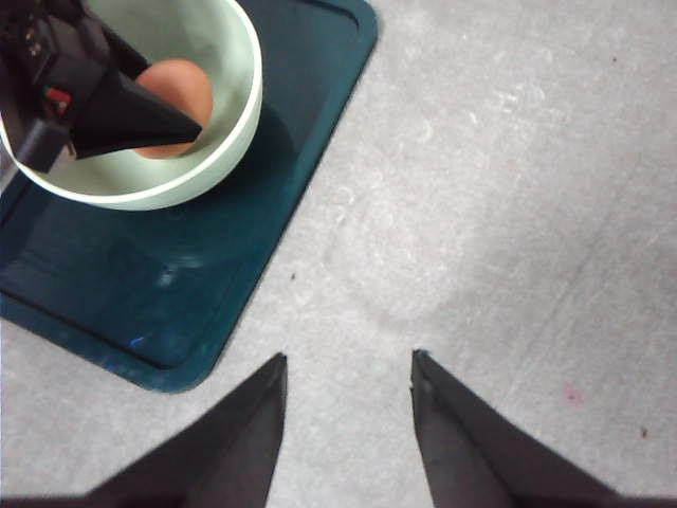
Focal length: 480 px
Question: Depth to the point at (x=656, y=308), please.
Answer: 10.0 in

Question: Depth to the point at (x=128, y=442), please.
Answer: 9.8 in

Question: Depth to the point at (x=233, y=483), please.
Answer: 3.2 in

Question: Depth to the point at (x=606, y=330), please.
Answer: 9.9 in

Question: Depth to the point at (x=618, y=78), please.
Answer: 11.5 in

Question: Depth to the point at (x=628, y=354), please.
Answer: 9.8 in

